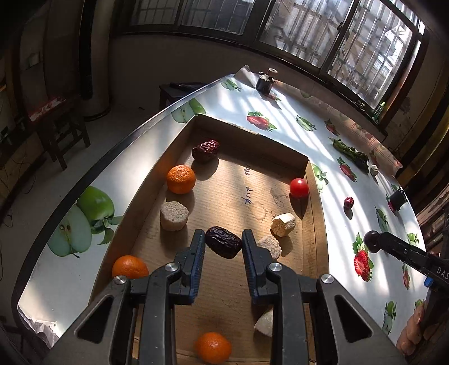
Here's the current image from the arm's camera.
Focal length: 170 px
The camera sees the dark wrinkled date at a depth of 11.0 centimetres.
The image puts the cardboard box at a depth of 22.3 centimetres.
